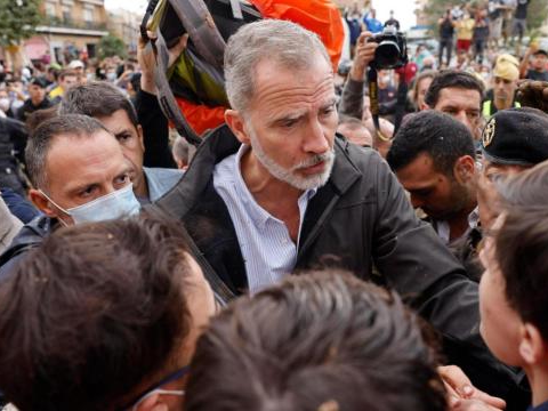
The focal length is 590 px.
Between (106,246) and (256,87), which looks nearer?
(106,246)

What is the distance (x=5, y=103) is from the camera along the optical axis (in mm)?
12518

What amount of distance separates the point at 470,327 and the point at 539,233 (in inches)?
31.2

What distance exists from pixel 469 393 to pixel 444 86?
2.93 meters

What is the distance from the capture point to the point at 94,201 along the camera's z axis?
2168mm

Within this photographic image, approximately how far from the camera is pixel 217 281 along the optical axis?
1725 millimetres

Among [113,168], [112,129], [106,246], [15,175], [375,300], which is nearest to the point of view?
[375,300]

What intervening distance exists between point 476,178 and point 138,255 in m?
1.76

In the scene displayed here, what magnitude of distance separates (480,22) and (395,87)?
13.4 meters

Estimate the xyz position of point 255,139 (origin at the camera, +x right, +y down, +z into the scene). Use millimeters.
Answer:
(-63, -221, 1982)

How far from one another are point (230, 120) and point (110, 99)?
1090mm

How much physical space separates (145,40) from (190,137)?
530 mm

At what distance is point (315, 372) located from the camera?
0.76 meters

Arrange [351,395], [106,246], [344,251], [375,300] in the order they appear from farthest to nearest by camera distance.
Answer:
[344,251], [106,246], [375,300], [351,395]

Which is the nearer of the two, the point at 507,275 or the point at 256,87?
the point at 507,275

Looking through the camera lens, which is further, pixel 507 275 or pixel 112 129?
pixel 112 129

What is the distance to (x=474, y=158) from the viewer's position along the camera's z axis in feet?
8.69

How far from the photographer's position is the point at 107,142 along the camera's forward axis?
2.28 meters

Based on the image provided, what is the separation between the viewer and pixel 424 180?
256cm

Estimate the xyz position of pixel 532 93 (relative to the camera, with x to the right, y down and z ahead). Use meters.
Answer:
(1.41, -0.61, 3.13)

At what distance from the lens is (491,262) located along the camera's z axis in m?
1.14

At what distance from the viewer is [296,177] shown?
1.93 metres

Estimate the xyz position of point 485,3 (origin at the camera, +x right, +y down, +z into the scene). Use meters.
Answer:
(8.20, -7.80, 22.32)
